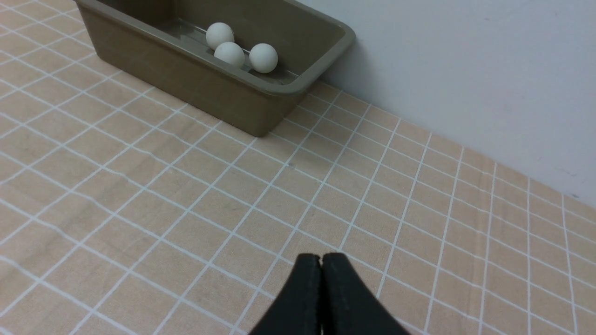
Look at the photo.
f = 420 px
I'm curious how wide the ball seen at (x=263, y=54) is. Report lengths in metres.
Probably around 0.04 m.
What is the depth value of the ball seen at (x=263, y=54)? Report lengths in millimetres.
572 mm, roughly.
